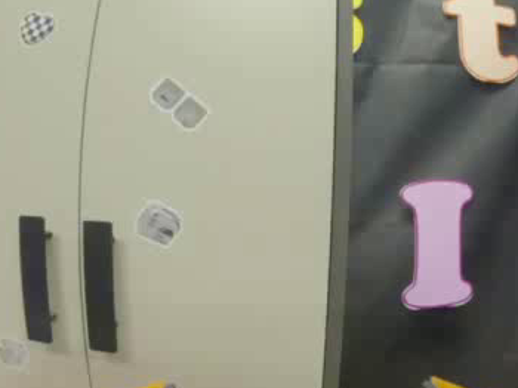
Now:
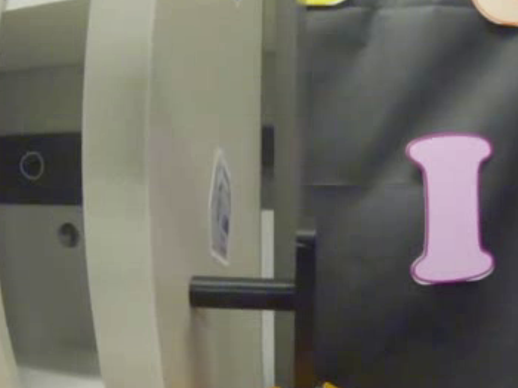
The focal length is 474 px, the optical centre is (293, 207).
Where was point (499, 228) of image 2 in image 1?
[477, 261]
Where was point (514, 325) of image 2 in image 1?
[489, 345]
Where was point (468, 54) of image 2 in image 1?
[455, 108]
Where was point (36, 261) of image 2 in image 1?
hidden
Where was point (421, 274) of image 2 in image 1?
[410, 301]
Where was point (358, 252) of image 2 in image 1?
[356, 281]
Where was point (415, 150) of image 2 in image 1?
[407, 193]
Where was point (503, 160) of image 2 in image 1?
[482, 202]
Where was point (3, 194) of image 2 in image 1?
hidden
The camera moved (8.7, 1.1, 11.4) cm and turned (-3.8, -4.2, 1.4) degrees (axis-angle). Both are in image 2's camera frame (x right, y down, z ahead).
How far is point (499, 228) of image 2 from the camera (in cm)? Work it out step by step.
In image 1: (477, 261)
Lens distortion: too large to triangulate
Depth ≈ 87.1 cm
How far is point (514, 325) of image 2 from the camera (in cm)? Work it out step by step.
In image 1: (489, 345)
Lens distortion: too large to triangulate
Depth ≈ 89.2 cm
